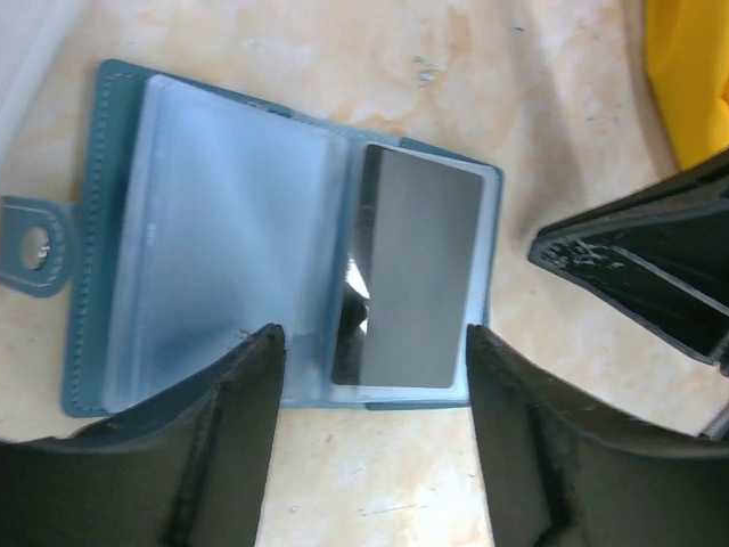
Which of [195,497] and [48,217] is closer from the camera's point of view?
[195,497]

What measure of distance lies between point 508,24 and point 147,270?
0.598ft

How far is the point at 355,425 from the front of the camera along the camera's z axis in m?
0.19

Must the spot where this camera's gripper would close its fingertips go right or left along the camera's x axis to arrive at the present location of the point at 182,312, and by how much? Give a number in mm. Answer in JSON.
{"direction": "left", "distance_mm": 57}

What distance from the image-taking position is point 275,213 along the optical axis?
161 mm

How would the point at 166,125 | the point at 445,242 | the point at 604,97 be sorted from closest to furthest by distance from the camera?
1. the point at 166,125
2. the point at 445,242
3. the point at 604,97

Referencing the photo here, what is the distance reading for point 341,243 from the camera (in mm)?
173

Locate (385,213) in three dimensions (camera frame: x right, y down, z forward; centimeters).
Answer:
(0.8, -2.2, 17.9)

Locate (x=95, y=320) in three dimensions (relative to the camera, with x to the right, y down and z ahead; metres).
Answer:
(-0.079, 0.014, 0.146)

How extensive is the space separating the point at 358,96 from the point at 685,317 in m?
0.15

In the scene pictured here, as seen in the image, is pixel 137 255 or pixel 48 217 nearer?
pixel 48 217

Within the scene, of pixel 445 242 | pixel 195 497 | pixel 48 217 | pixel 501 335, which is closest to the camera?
pixel 195 497

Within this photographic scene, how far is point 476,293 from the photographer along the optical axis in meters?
0.20

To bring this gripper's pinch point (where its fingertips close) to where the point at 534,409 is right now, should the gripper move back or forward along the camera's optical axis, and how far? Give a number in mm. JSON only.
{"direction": "back", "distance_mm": 62}

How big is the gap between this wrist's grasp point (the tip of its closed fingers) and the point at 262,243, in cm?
4.7

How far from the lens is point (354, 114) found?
0.602 ft

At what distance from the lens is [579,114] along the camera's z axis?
241mm

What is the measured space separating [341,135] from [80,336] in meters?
0.11

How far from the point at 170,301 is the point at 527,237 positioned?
0.16 m

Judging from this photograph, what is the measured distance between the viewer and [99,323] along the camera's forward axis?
0.15 metres

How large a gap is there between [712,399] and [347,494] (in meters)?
0.27

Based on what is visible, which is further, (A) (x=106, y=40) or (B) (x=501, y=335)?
(B) (x=501, y=335)

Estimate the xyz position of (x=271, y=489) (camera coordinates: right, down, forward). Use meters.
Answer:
(-0.034, 0.078, 0.179)

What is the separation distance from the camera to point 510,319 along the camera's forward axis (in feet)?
0.75

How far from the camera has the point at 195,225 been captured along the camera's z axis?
5.88 inches

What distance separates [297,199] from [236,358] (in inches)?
2.61

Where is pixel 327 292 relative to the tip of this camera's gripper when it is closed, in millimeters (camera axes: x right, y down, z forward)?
(-16, -13, 23)
